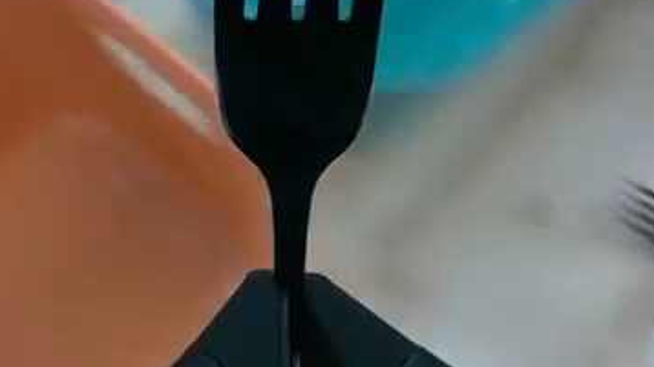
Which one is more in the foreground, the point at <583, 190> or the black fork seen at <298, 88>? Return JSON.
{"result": "black fork seen at <298, 88>"}
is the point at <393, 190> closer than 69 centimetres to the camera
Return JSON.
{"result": true}
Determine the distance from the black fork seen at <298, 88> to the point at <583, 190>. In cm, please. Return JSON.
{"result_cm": 26.5}
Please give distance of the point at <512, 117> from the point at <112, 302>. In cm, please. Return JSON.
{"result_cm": 22.9}
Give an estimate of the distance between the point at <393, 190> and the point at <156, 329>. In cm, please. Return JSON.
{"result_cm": 14.0}
